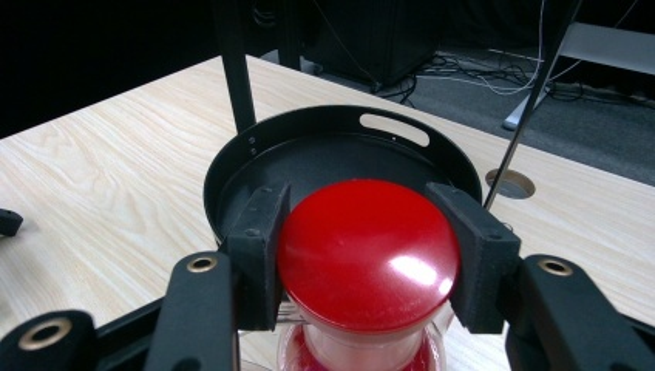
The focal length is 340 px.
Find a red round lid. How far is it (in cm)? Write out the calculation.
Pixel: (369, 252)
Edge pixels: (278, 256), (458, 256)
Size in pixels = 458 − 278 = 180 px
True size ≈ 4.2 cm
Distance from the camera = focal length × true size ÷ size in pixels = 340 × 4.2 ÷ 180 = 7.9 cm
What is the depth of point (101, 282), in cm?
27.5
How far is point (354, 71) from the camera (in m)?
1.90
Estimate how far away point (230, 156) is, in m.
0.36
